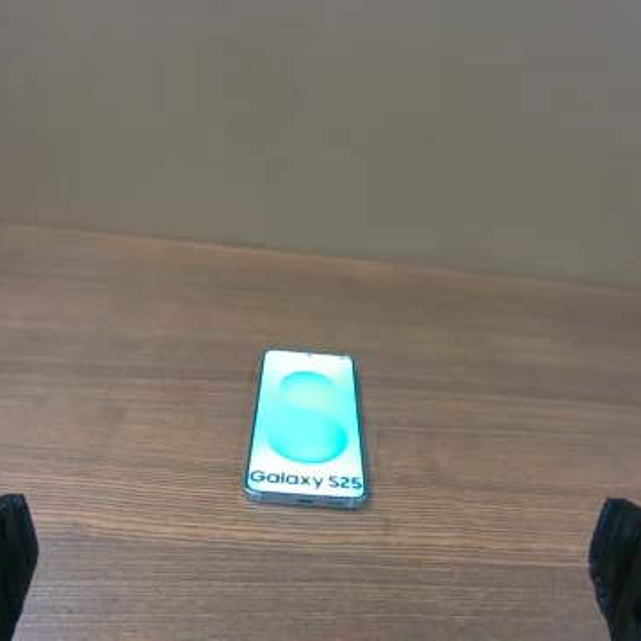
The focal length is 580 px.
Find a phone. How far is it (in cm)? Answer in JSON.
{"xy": [305, 453], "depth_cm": 34.6}
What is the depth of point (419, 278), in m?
0.605
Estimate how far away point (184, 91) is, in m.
0.535
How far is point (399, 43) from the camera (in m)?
0.524
